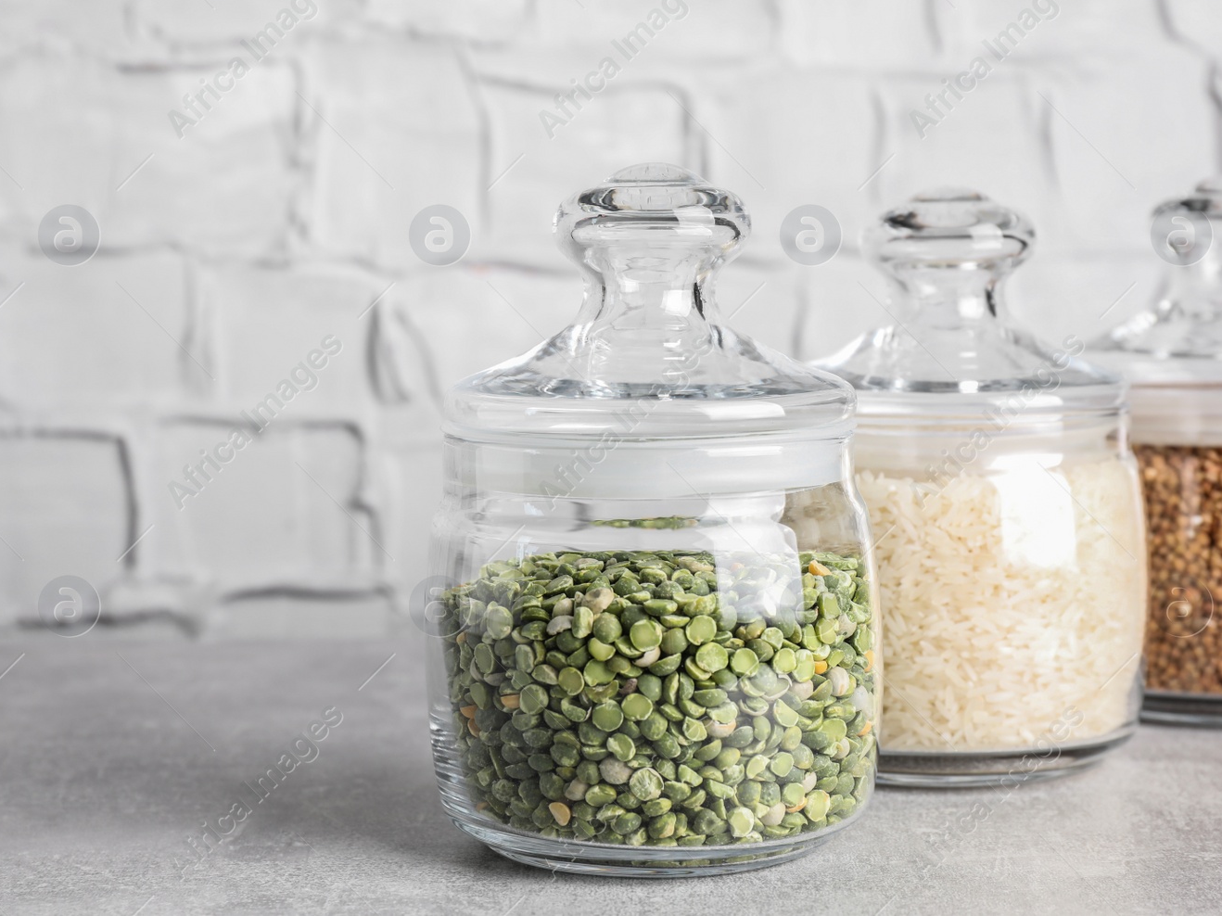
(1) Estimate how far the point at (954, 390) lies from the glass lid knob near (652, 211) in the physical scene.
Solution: 10.3cm.
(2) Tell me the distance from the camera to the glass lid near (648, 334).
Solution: 51.7cm.
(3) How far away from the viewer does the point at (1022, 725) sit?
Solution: 56.0cm.
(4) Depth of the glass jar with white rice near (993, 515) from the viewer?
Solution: 55.1cm.
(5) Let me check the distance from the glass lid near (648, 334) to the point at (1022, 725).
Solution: 14.6cm.
